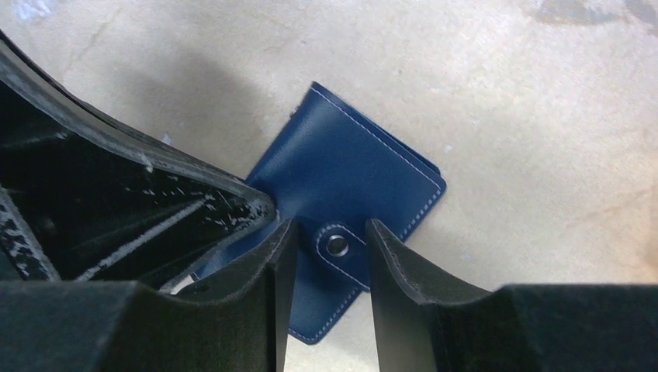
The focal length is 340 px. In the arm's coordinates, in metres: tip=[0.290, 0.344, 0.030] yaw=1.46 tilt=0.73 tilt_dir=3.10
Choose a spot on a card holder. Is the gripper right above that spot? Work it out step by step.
Card holder: at (349, 170)
Going straight down, the gripper lands at: (332, 224)
Error right in the picture ≈ 0.008 m
Error up in the picture ≈ 0.024 m
Picture right, in the arm's axes = (cos(yaw), sin(yaw)) = (cos(1.46), sin(1.46)) = (0.111, 0.994)
Picture up, in the arm's axes = (-sin(yaw), cos(yaw)) = (-0.994, 0.111)
Move = error right * picture right + error up * picture up = 0.008 * (0.111, 0.994) + 0.024 * (-0.994, 0.111) = (-0.023, 0.011) m
Goal = tip + move = (0.290, 0.344) + (-0.023, 0.011) = (0.267, 0.355) m
Distance to move = sqrt((-0.023)^2 + 0.011^2) = 0.025 m
Lined up (within 0.02 m)? 0.025 >= 0.02, so no
